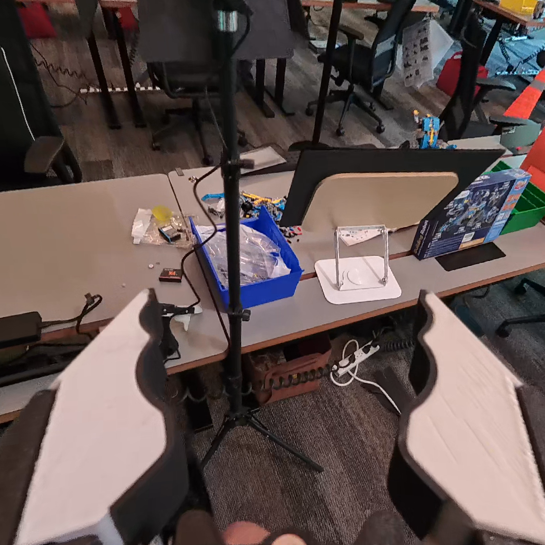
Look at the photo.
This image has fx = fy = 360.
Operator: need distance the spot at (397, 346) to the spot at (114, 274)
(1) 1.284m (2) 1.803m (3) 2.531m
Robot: 1
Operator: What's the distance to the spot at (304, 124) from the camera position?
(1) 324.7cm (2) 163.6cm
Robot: 1
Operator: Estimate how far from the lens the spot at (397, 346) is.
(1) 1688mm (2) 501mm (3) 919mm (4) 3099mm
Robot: 1
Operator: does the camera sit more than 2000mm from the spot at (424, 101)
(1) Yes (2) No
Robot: 1
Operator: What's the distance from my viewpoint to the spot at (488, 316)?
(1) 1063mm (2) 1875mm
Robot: 2
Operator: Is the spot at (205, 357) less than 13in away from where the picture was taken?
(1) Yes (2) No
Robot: 2
